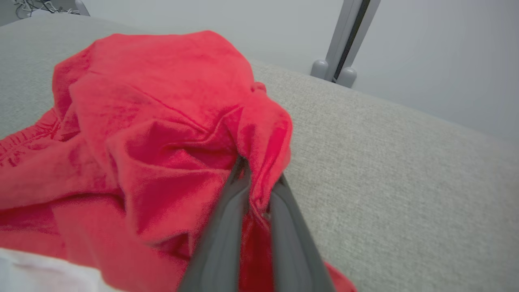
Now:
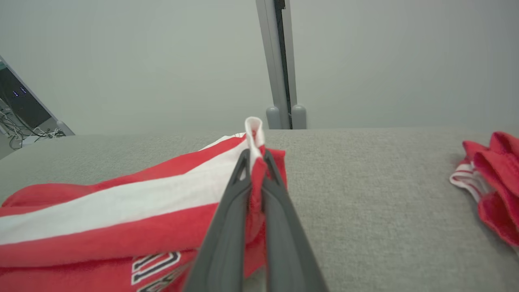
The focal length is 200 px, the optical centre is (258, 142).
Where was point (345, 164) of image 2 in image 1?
[427, 146]
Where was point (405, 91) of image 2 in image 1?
[467, 95]
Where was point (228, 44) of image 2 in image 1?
out of view
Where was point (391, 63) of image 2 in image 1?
[472, 59]
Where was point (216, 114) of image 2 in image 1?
[257, 48]
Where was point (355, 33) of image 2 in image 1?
[456, 11]
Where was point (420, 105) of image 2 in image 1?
[471, 115]
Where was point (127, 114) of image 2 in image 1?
[157, 13]
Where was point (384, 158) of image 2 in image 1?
[465, 155]
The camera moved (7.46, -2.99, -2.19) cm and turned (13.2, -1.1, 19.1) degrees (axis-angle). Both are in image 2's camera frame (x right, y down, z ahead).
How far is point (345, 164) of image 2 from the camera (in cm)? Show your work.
Same point in image 1: (427, 146)
Lens distortion: small
With the camera's turn undone = (427, 146) rotated by (-13.2, 1.1, -19.1) degrees = (433, 135)
Disparity in x = 433 - 345 = 88 px
Pixels from centre = 433 - 258 = 175 px
Depth = (focal length * move right - pixels from centre * move ahead) / disparity = (200 * 7.46 - 175 * (-2.19)) / 88 = (1492 - (-383.25)) / 88 = 1875.25 / 88 = 21.3 cm
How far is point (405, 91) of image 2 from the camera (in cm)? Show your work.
Same point in image 1: (467, 95)
Lens distortion: too large to triangulate
Estimated depth: about 44.8 cm
